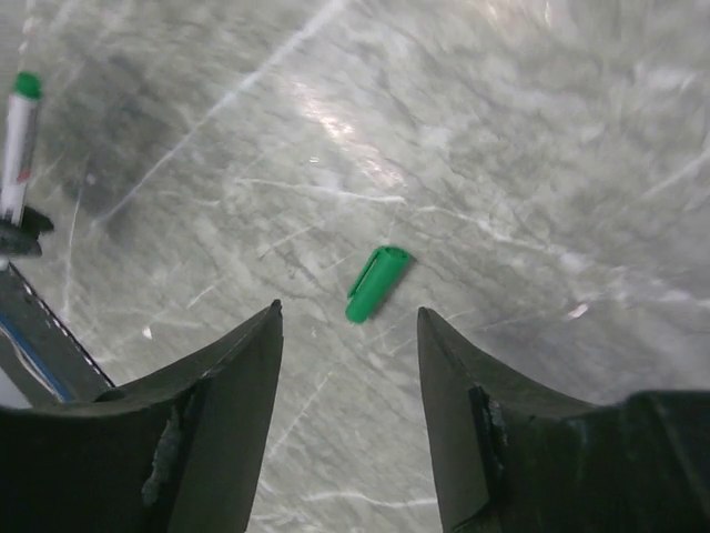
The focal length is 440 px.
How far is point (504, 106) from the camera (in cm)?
16.1
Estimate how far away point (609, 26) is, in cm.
14.0
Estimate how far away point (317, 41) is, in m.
0.186
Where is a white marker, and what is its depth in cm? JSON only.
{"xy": [23, 106], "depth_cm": 18.7}
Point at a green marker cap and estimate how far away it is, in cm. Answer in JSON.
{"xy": [388, 261], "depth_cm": 18.8}
